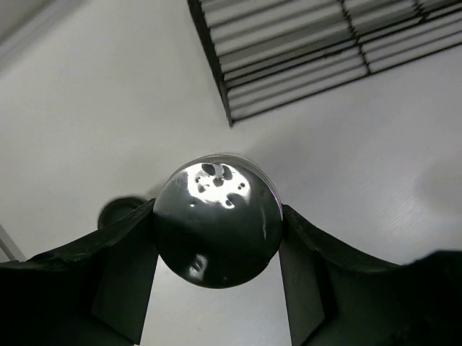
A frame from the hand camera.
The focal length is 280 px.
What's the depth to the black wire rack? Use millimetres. 411 mm
